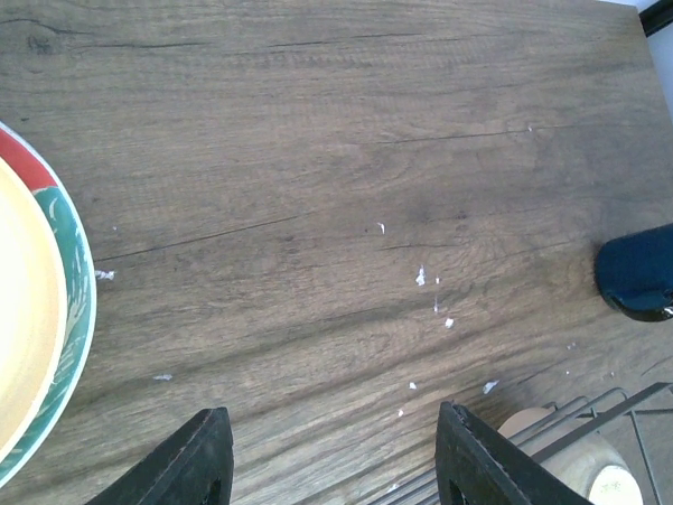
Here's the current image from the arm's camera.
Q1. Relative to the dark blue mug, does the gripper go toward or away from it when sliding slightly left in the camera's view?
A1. Away from.

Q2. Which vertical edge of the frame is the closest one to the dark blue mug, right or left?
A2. Right.

